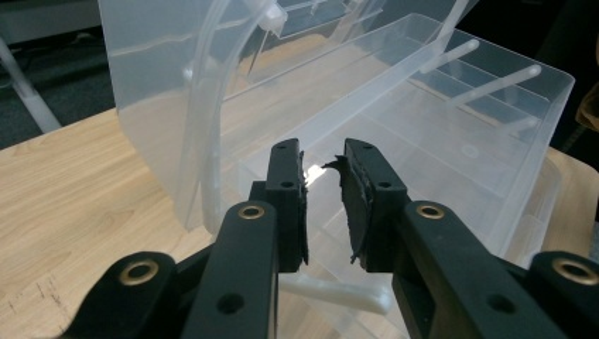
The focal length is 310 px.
Q: I want the one farther from the camera, point (62, 239) or point (397, 206). Reply in plain English.
A: I'd go with point (62, 239).
Q: I want the one farther from the camera, point (27, 143) or point (575, 181). Reply in plain English.
A: I'd go with point (575, 181).
Q: I want the one farther from the camera, point (146, 245) or point (51, 89). Reply in plain English.
A: I'd go with point (51, 89).
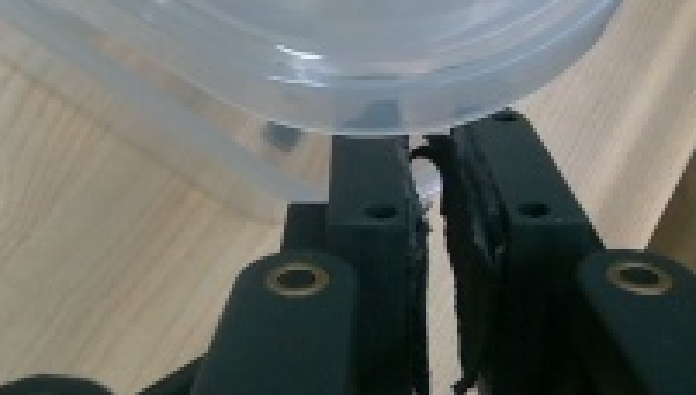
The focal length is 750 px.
Q: I want the one farther from the camera, point (652, 19) or point (164, 233). Reply in plain English.
A: I'd go with point (652, 19).
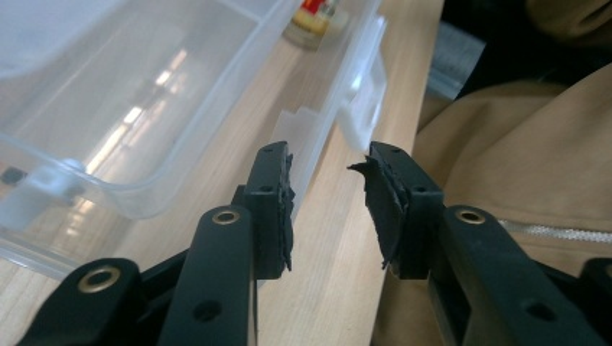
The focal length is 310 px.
Q: I want the one farther from the camera, point (313, 55) or point (358, 215). Reply in plain English.
A: I'd go with point (313, 55).
